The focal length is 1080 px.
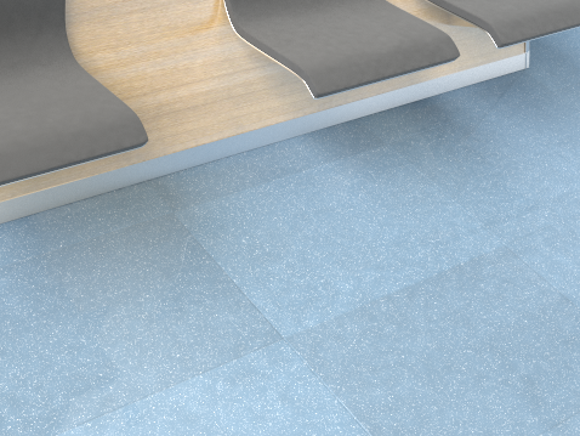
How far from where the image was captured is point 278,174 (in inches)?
117

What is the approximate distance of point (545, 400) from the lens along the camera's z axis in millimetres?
2477

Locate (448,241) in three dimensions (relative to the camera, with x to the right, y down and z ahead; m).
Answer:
(0.42, 0.06, 2.86)

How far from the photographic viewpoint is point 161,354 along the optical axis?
239cm

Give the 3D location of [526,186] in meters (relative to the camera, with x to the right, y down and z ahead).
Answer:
(0.68, -0.09, 3.11)

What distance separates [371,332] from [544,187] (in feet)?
2.84

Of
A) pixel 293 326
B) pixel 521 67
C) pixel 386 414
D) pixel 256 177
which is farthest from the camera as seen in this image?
pixel 521 67

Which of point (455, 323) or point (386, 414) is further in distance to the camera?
point (455, 323)

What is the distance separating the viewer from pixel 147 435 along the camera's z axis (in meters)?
2.21

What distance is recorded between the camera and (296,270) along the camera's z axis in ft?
8.77

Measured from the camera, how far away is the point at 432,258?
9.17ft

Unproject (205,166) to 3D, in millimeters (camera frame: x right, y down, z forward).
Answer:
(-230, -139, 2931)

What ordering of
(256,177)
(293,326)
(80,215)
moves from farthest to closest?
1. (256,177)
2. (80,215)
3. (293,326)

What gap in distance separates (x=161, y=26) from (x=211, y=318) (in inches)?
30.5

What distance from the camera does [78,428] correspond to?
2.20 m

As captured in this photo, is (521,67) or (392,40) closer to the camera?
(392,40)

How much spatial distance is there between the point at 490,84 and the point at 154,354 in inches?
65.6

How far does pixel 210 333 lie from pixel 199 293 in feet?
0.42

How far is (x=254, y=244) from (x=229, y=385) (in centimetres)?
47

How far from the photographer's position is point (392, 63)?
274 cm

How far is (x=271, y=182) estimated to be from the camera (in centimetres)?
293

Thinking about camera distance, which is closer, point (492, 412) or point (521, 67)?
point (492, 412)

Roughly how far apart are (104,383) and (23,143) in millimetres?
532
